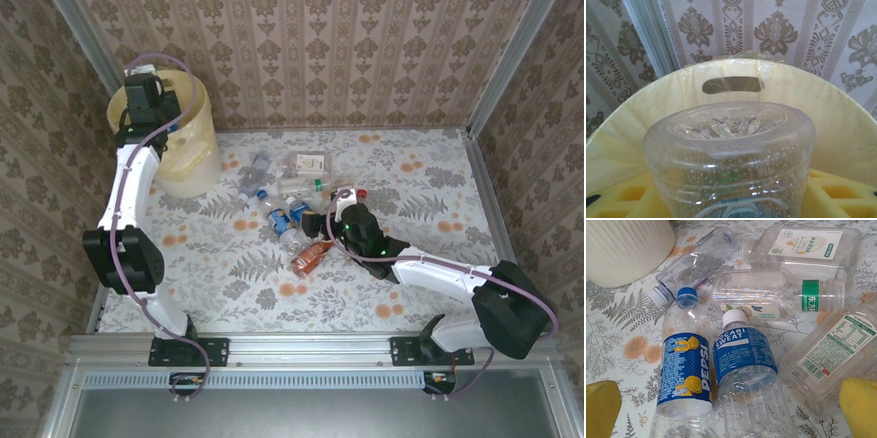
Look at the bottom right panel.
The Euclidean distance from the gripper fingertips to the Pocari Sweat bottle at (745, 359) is 4.6 inches.
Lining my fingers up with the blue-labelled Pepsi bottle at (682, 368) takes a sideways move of 1.8 inches to the left.
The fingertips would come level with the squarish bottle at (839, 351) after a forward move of 3.4 inches.
